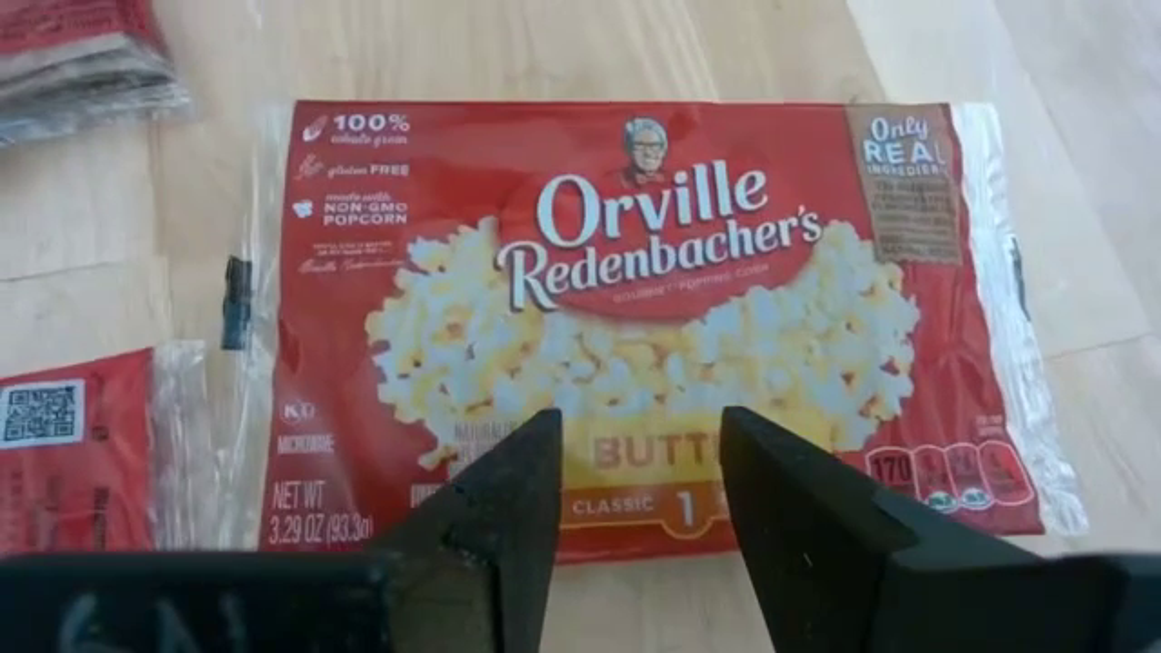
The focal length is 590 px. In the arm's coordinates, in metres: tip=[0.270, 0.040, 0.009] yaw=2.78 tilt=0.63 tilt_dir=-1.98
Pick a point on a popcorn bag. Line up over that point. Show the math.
Popcorn bag: pixel (653, 309)
Going straight down, the gripper lands at: (636, 432)
Offset right in the image ≈ 0.004 m
Offset up in the image ≈ 0.026 m
Image right, in the arm's axes = (cos(yaw), sin(yaw)) = (cos(2.78), sin(2.78)) = (-0.935, 0.354)
Image up, in the arm's axes = (-sin(yaw), cos(yaw)) = (-0.354, -0.935)
Move = offset right · image right + offset up · image up = 0.004 · (-0.935, 0.354) + 0.026 · (-0.354, -0.935) = (-0.013, -0.023) m
Target = tip + move = (0.270, 0.040) + (-0.013, -0.023) = (0.257, 0.017) m
Distance to move = √((-0.013)² + (-0.023)²) = 0.026 m
Already lined up (within 0.02 m)? 0.026 ≥ 0.02, so no
